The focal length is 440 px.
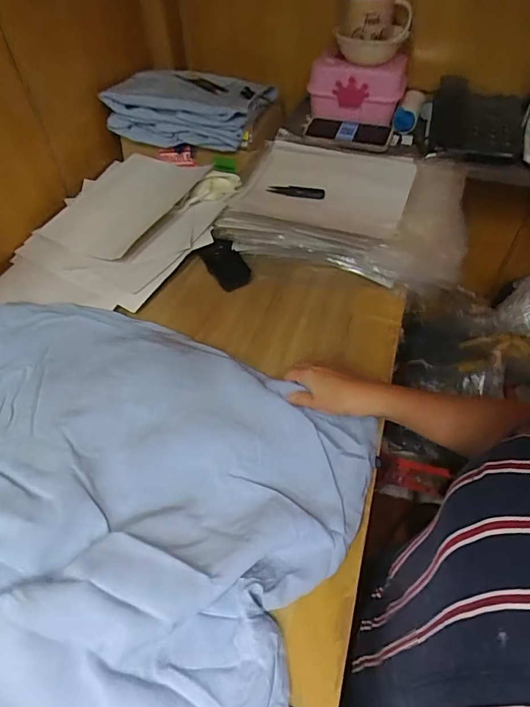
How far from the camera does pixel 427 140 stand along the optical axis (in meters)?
0.80

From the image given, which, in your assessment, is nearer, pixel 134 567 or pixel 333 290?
pixel 134 567

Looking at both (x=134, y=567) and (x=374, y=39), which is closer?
(x=134, y=567)

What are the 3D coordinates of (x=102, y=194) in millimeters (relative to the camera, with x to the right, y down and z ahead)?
(-306, -300, 826)

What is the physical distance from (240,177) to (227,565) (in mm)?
608

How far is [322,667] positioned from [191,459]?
0.736 feet

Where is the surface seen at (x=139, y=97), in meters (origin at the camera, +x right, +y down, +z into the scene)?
(-0.226, -0.460, 0.790)

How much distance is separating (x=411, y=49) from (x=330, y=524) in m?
0.89

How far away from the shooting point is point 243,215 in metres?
0.69

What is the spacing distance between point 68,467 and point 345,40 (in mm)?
801

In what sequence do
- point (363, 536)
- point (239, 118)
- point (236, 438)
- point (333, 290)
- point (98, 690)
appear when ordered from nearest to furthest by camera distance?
point (98, 690) < point (363, 536) < point (236, 438) < point (333, 290) < point (239, 118)

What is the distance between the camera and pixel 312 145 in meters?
0.80

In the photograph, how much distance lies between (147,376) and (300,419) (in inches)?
7.58

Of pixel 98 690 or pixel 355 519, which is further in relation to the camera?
pixel 355 519

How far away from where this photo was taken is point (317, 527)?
42.7cm

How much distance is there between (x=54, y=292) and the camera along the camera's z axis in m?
0.65

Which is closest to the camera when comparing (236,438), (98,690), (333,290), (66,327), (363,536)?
(98,690)

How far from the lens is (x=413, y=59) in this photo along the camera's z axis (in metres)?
0.87

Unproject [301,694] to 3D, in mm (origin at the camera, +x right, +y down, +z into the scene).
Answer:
(29, 274, 352)

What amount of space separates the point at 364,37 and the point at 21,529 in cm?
89.6

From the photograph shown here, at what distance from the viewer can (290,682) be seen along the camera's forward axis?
356 mm

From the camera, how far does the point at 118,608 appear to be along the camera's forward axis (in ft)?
1.20

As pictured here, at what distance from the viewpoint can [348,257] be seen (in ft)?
2.14
